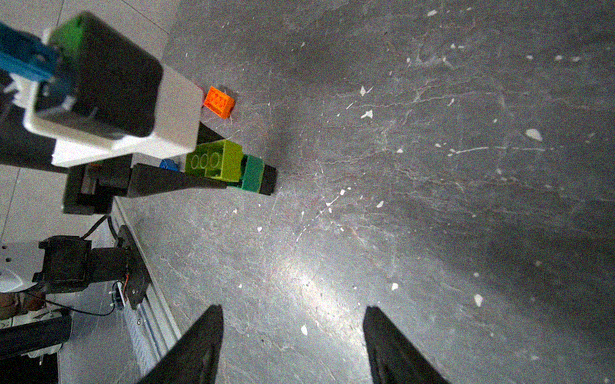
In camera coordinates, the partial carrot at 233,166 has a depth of 200mm.
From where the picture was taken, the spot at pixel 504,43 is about 153mm away.
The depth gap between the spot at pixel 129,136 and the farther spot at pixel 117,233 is 460mm.
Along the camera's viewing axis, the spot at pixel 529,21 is 147mm out.
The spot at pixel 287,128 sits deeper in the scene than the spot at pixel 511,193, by 122mm.
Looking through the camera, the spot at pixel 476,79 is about 160mm away.
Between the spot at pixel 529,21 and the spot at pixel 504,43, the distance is 16mm.
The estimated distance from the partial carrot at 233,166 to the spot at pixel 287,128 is 93mm.
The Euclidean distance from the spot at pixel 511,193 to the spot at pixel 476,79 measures 81mm.
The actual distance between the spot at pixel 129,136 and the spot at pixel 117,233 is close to 614mm.
